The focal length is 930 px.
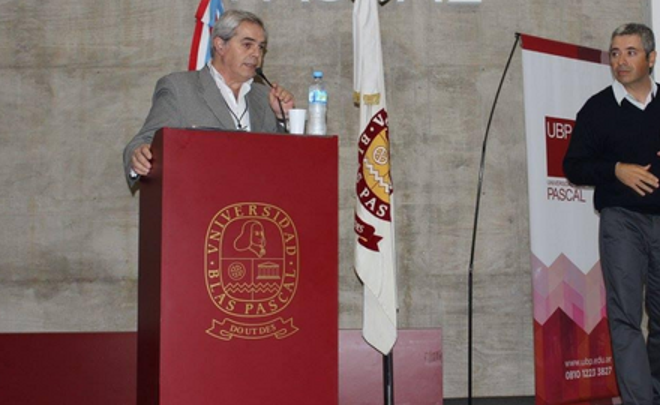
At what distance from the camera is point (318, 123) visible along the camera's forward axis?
11.7 ft

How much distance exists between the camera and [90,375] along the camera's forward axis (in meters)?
4.64

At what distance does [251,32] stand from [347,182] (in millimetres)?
2287

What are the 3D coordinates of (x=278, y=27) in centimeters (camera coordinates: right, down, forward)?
(-31, -106, 564)

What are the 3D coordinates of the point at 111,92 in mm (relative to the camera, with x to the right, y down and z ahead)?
(-1306, -661, 5617)

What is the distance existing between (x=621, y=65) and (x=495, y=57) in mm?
1644

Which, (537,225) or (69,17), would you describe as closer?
(537,225)

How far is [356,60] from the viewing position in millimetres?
4869

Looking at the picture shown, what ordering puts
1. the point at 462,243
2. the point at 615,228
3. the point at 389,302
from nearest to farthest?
the point at 615,228 → the point at 389,302 → the point at 462,243

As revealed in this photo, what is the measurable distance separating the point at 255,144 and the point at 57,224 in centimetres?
316

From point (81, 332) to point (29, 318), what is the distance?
660mm

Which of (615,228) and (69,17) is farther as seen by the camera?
(69,17)

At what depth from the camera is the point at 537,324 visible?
4.71 meters

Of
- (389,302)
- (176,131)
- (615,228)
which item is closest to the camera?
(176,131)

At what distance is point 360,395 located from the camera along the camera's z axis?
458 cm

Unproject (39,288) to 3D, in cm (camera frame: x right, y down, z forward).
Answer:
(-170, 50, 554)

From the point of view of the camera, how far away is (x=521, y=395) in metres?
5.52

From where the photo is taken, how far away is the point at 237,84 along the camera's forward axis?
345 cm

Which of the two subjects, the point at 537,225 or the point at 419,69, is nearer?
the point at 537,225

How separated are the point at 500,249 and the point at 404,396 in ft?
4.47

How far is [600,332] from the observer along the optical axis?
4.98 m

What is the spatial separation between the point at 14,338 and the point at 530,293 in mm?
2898

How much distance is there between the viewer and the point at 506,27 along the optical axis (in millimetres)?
5614
